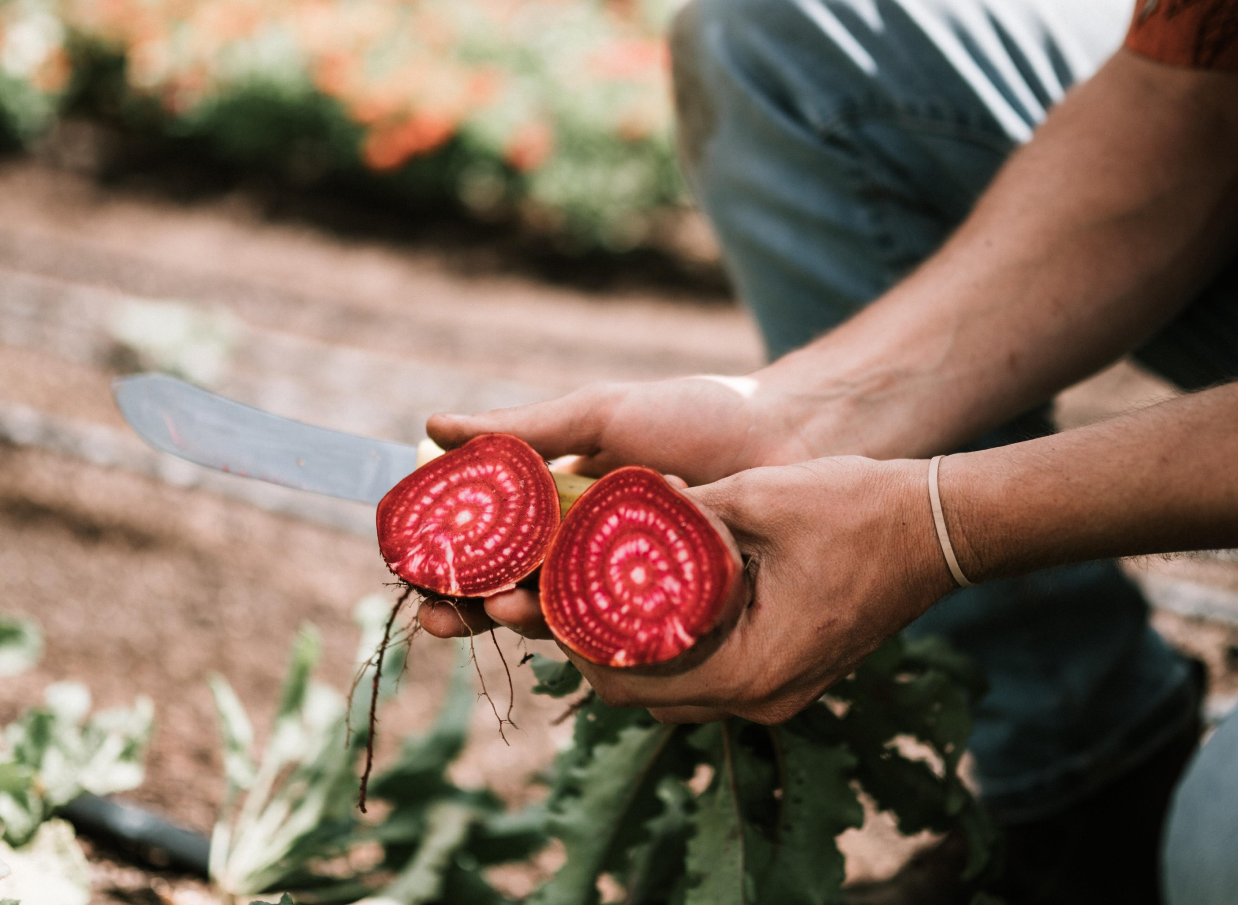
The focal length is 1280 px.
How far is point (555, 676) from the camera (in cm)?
60.9
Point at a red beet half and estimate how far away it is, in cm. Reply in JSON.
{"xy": [638, 573], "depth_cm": 51.6}
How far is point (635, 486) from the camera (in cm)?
52.2
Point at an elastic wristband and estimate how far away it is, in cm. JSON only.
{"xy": [942, 525], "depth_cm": 49.4}
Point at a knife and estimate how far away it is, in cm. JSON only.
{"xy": [260, 441], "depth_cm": 60.3}
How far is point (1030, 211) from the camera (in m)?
0.645
